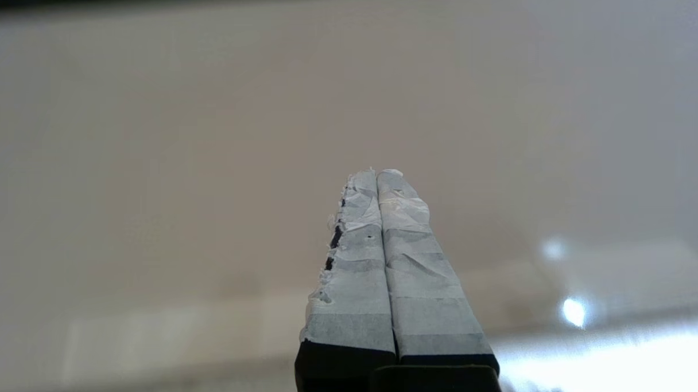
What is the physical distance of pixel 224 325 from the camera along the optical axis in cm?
20.1

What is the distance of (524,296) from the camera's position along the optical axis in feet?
0.676

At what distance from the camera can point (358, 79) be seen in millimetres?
270

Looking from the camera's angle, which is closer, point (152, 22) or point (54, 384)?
point (54, 384)

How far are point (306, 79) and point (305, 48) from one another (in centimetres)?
3.0

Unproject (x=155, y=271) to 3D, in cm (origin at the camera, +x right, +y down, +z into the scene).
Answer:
(-10.8, 4.3, 20.7)

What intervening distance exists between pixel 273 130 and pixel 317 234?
79mm

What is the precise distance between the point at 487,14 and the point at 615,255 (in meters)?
0.204

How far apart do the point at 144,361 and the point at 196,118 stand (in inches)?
6.01

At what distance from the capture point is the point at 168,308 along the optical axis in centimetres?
19.9

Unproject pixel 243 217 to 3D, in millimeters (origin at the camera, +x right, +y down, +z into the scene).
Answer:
(-63, 13, 222)

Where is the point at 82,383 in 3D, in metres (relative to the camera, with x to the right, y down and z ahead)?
(-0.135, 0.095, 0.184)

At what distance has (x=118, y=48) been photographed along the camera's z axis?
27.7 centimetres

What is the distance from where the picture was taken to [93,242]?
0.213 m

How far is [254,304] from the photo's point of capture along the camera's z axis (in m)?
0.204

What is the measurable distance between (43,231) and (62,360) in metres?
0.077

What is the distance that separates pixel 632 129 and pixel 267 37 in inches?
10.56

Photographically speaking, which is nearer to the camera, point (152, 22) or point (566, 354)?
point (566, 354)

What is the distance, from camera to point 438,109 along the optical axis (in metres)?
0.261

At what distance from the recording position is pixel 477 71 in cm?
27.6

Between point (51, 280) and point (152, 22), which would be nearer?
point (51, 280)
